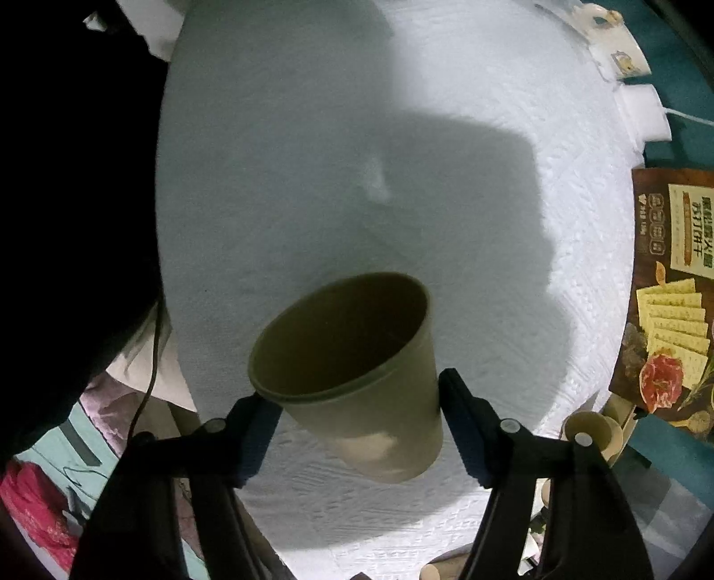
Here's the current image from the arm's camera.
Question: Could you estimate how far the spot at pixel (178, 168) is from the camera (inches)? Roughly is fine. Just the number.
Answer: 4

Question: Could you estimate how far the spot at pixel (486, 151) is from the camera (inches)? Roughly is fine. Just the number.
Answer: 6

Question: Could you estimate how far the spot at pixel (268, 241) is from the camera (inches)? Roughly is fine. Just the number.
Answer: 5

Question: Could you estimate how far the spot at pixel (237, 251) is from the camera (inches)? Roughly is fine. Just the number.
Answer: 5

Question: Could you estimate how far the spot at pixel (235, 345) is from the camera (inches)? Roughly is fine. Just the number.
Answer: 5

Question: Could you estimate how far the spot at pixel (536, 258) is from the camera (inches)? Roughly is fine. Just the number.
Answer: 7

